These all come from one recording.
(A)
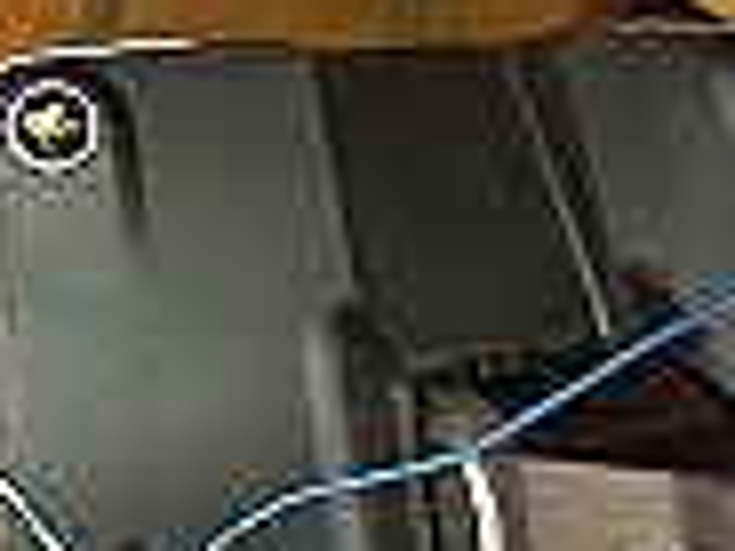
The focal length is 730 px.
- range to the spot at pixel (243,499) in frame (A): 0.394 meters
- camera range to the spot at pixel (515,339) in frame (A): 0.497 meters
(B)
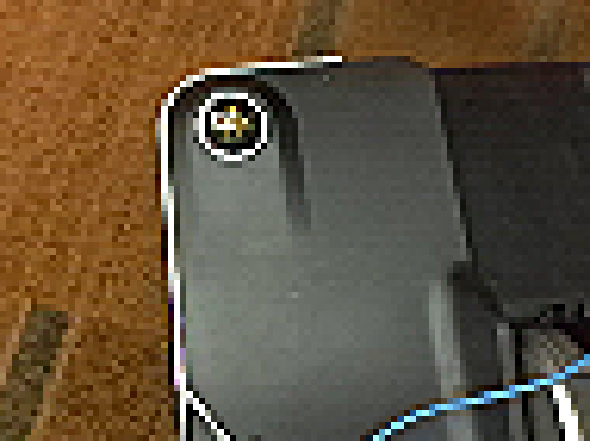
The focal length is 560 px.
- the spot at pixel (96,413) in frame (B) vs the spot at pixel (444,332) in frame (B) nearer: the spot at pixel (444,332) in frame (B)
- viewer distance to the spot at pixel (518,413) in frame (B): 0.374 meters
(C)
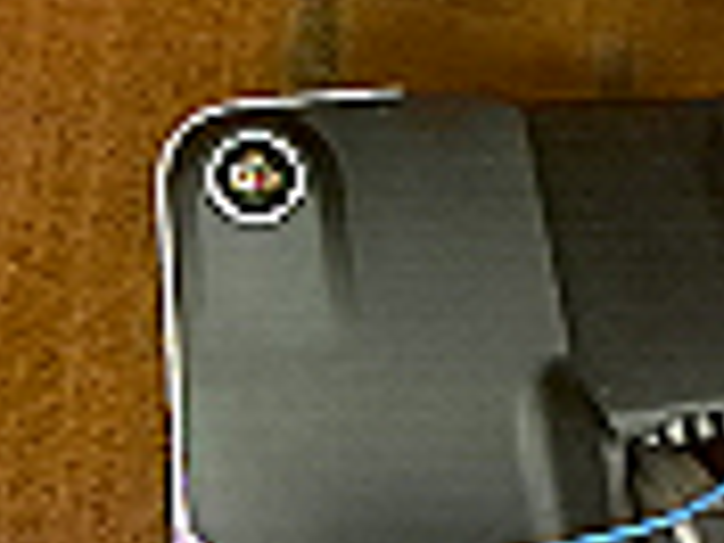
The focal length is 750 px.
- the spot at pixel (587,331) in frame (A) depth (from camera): 0.519 meters
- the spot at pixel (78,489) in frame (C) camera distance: 0.688 meters
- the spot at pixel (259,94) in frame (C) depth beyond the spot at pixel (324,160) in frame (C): 0.295 meters
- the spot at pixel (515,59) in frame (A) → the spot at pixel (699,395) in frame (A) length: 0.282 meters
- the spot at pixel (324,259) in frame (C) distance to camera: 0.445 meters
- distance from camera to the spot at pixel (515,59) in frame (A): 0.563 meters
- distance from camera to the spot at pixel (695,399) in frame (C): 0.456 meters
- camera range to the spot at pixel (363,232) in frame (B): 0.434 meters
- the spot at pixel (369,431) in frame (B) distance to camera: 0.390 meters
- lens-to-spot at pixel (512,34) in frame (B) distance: 0.787 meters
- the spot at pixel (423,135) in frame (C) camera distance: 0.471 meters
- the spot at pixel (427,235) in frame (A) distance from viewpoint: 0.499 meters
